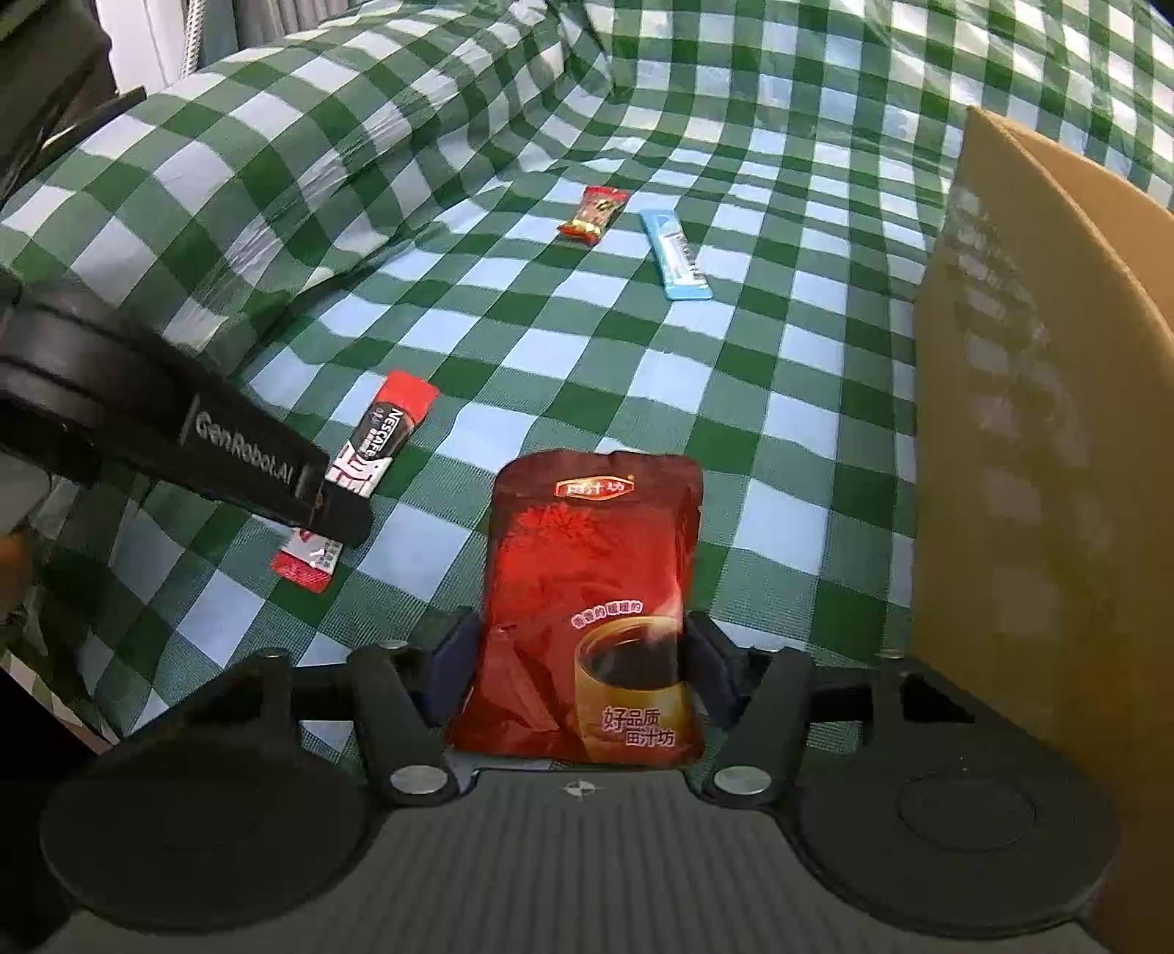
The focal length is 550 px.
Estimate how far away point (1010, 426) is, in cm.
12.5
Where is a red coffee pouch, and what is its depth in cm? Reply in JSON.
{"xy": [591, 602], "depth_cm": 13.8}
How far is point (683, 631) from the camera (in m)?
0.132
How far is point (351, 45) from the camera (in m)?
0.247
